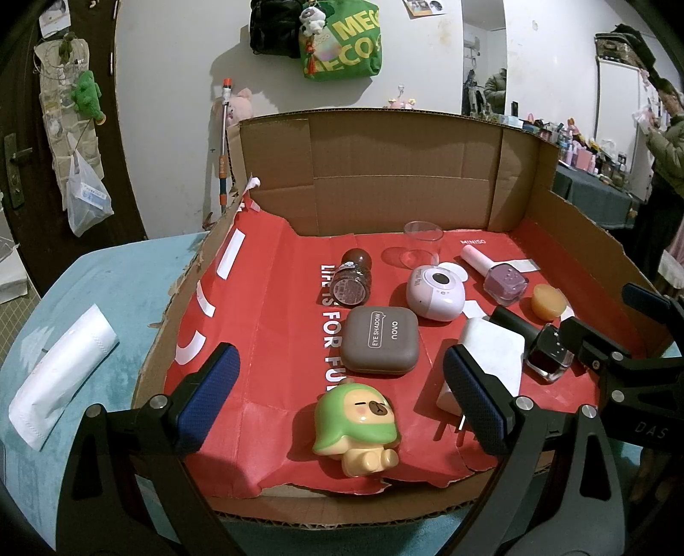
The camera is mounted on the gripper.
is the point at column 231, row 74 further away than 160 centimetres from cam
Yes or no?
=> No.
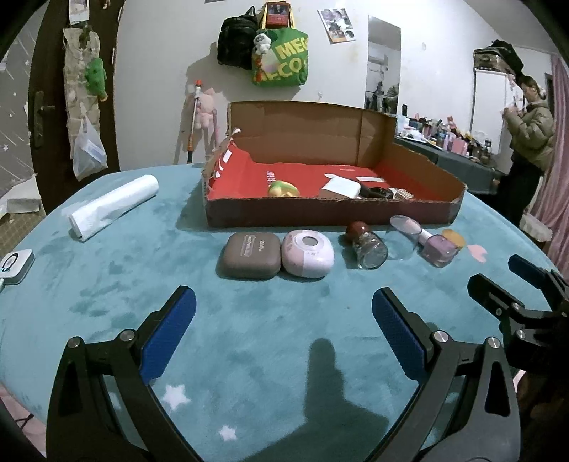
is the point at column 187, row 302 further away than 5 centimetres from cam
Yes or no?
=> Yes.
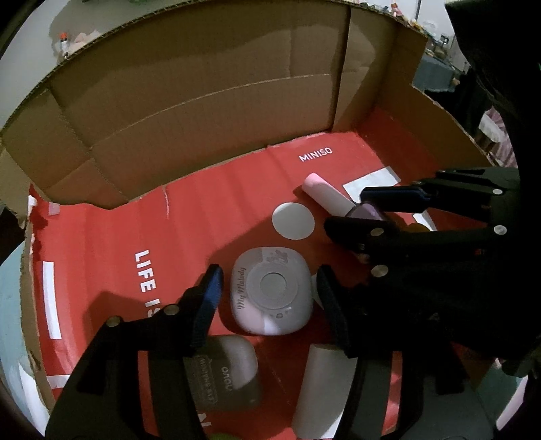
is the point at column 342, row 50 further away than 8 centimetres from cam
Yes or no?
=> Yes.
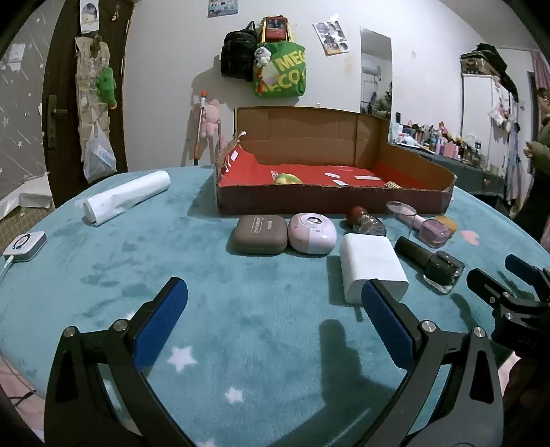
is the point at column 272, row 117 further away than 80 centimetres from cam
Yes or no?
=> No.
